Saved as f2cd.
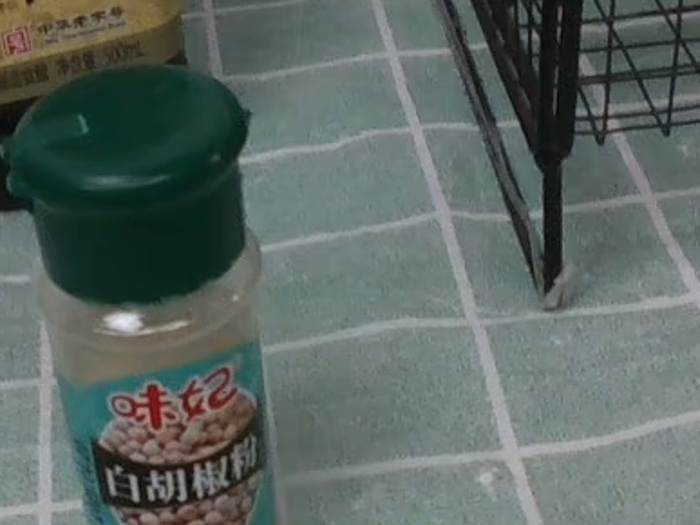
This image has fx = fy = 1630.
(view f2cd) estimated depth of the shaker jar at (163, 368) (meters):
0.27
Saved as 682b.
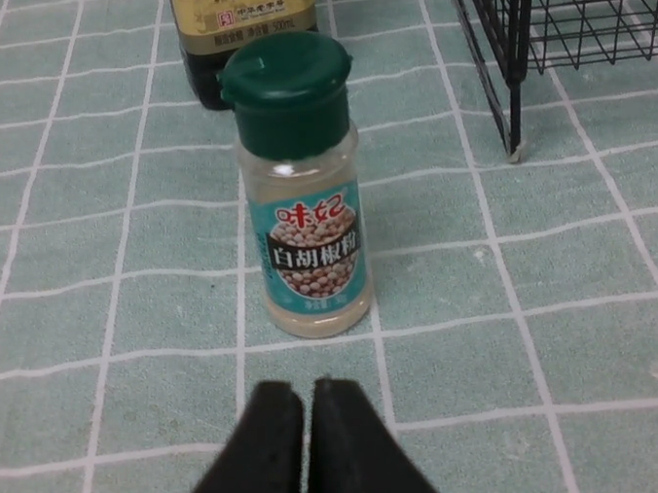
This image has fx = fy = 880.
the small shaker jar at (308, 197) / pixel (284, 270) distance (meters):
0.03
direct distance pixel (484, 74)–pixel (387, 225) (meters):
0.11
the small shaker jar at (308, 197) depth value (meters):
0.27
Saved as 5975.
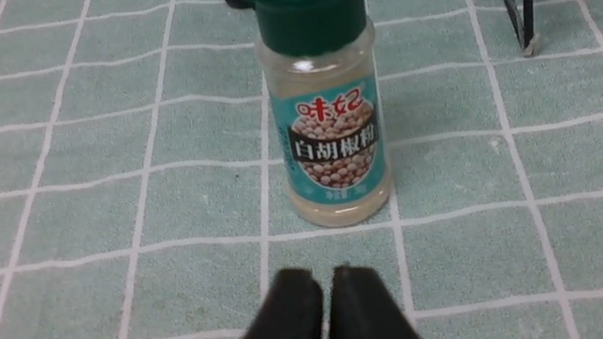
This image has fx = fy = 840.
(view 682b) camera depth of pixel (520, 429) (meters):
0.27
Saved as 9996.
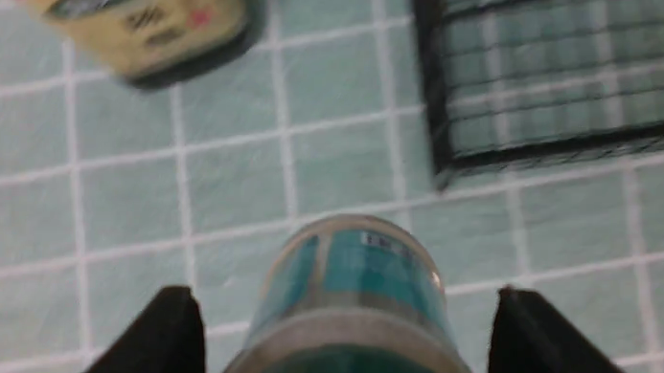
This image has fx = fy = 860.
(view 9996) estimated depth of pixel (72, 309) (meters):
0.39
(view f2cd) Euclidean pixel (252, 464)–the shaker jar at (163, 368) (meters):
0.03
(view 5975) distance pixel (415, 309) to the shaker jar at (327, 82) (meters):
0.08
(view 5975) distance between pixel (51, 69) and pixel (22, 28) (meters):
0.04
